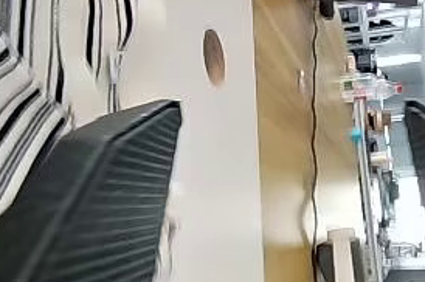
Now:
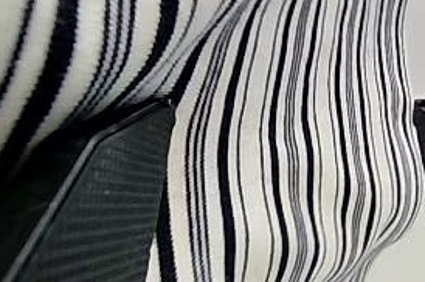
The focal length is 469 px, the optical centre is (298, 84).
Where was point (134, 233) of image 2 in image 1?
on the gripper
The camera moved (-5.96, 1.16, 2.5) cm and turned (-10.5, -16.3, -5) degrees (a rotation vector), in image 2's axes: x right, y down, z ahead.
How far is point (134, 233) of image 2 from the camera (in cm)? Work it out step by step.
Match in image 1: it moves with the camera, so can't triangulate
Depth: about 8.1 cm
